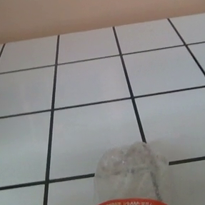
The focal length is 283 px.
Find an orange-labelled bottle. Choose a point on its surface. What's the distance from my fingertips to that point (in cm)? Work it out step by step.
Where the fingertips would meet: pixel (105, 171), depth ≈ 9.3 cm
Orange-labelled bottle: pixel (131, 193), depth ≈ 18.9 cm
Forward = object depth − fingertip depth = 18.9 − 9.3 = 9.6 cm
Right of the fingertips ≈ 2.0 cm
Down from the fingertips ≈ 5.1 cm
Straight-line distance = √(forward² + right² + down²) = √(9.6² + 2.0² + 5.1²) = 11.1 cm
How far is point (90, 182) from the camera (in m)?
0.260
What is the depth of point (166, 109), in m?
0.324
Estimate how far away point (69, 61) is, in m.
0.434
